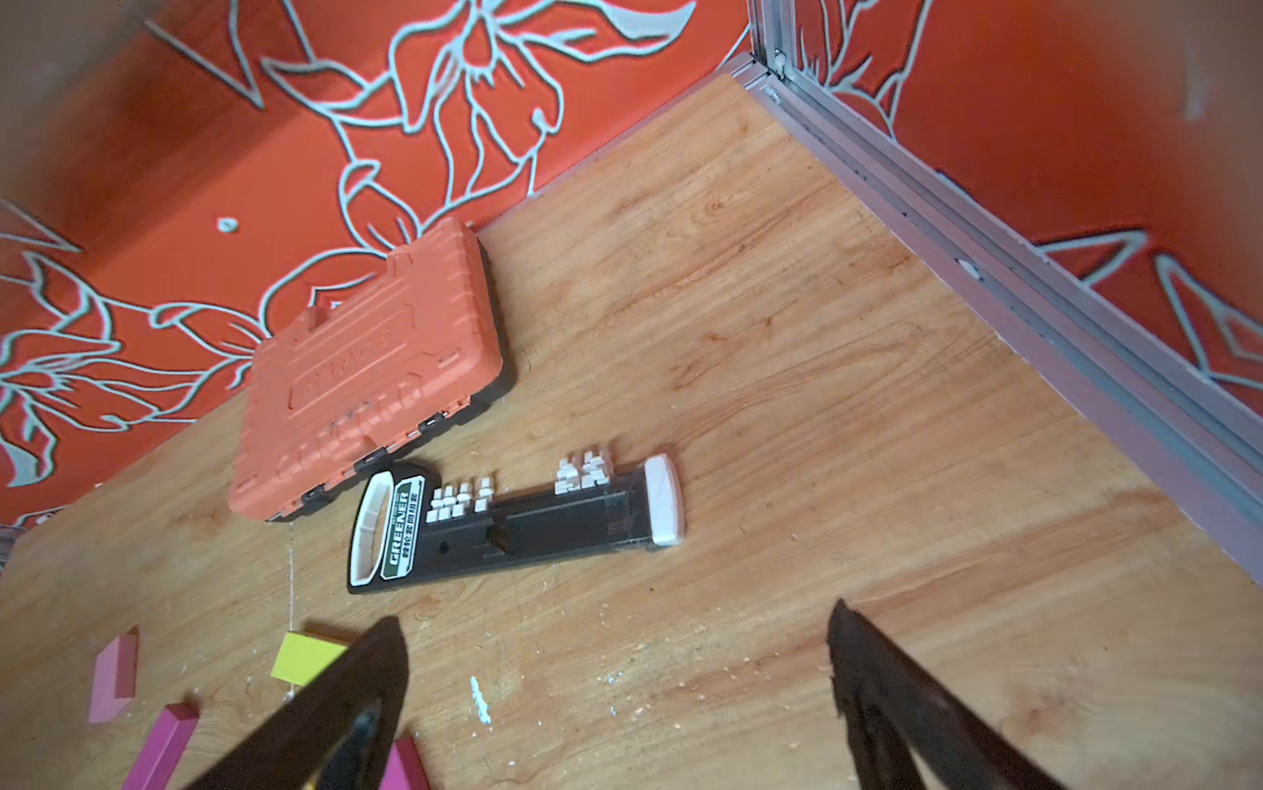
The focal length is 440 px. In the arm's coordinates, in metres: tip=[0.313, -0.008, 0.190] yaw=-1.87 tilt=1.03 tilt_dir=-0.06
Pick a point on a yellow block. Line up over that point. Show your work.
Yellow block: at (309, 654)
Where the gripper would land: (746, 652)
Error right in the image ~ -0.320 m
Error up in the image ~ -0.002 m
Image right, in the arm's axes = (cos(yaw), sin(yaw)) = (cos(-1.87), sin(-1.87)) = (-0.295, -0.956)
Image up, in the arm's axes = (-sin(yaw), cos(yaw)) = (0.956, -0.295)
Move = error right * image right + error up * image up = -0.320 * (-0.295, -0.956) + (-0.002) * (0.956, -0.295) = (0.092, 0.307) m
Target = tip + move = (0.313, -0.008) + (0.092, 0.307) = (0.405, 0.299) m
Distance to move = sqrt(0.092**2 + 0.307**2) = 0.320 m
Lined up before the move (within 0.02 m)? 0.320 >= 0.02, so no
